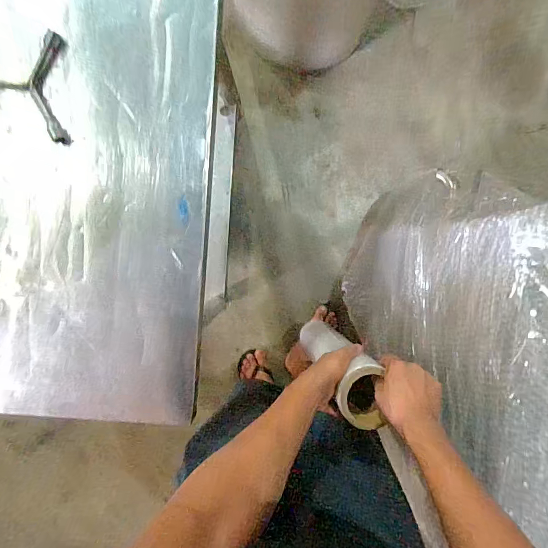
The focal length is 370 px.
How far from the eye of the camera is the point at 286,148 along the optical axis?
123.5 centimetres

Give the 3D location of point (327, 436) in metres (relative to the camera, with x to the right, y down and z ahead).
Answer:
(0.092, 0.276, 0.613)

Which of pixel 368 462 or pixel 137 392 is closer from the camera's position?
pixel 137 392

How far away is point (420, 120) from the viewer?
1219 millimetres

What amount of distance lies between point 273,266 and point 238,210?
21.9cm

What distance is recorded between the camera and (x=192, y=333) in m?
0.525

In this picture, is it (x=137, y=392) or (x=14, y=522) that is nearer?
(x=137, y=392)

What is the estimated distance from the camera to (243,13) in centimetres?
112.0

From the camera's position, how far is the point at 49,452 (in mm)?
1439

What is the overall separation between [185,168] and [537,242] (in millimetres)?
454

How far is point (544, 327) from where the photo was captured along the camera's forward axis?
43.2 cm

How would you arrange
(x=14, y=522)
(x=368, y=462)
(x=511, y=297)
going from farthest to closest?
1. (x=14, y=522)
2. (x=368, y=462)
3. (x=511, y=297)

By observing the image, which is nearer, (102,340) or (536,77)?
(102,340)

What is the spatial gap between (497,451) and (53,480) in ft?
5.253

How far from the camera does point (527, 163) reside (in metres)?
1.225

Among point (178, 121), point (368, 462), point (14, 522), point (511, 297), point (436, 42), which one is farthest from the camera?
point (14, 522)

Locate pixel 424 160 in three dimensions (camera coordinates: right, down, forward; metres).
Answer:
(0.514, -0.385, 1.232)

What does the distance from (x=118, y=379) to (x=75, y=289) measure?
0.138 m

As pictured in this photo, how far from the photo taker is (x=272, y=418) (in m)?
0.440

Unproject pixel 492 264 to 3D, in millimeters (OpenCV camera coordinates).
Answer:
(300, -13, 488)

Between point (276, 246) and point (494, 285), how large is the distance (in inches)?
33.39

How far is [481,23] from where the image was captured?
118.6 centimetres

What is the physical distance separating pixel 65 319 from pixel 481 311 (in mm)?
585
